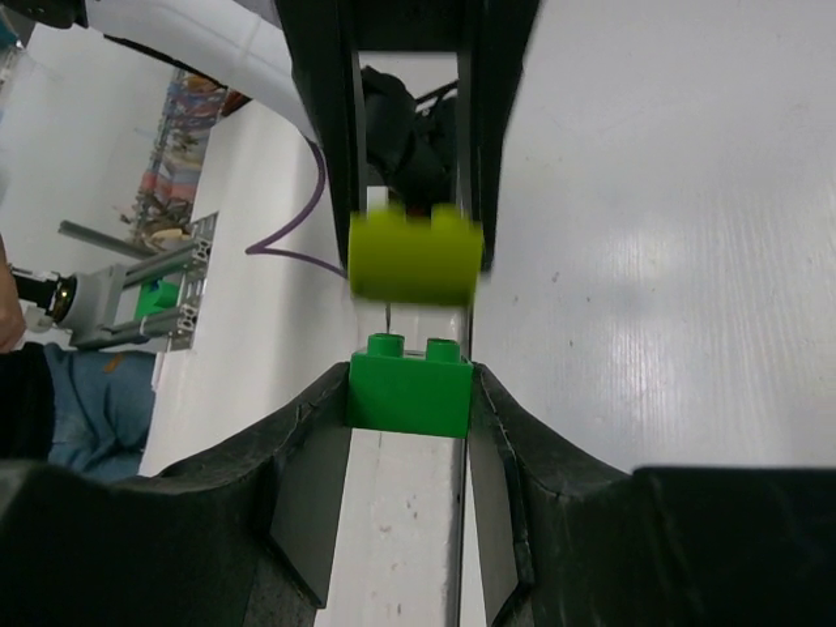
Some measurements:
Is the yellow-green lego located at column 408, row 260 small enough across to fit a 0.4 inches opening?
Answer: no
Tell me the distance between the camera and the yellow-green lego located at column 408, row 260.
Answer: 4.8 inches
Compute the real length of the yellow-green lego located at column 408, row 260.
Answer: 1.2 inches
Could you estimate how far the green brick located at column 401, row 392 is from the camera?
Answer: 5.2 inches
